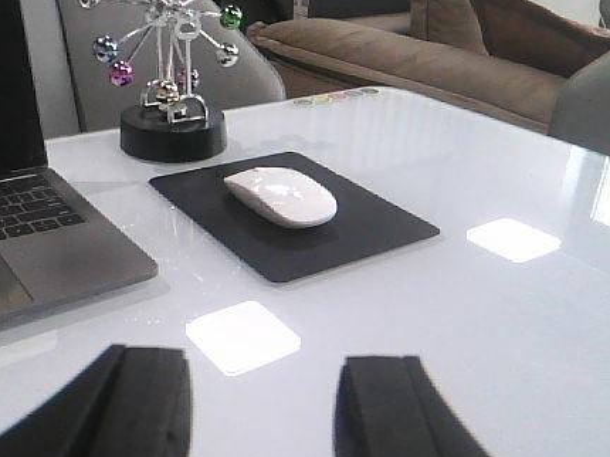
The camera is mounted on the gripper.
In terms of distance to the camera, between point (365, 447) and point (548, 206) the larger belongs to point (548, 206).
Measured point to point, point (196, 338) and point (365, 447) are 13.0in apart.
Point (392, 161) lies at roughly 27.5in from the camera.
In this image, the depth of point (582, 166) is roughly 28.4in.
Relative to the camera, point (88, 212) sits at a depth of 20.8in.
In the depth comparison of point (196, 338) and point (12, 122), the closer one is point (196, 338).
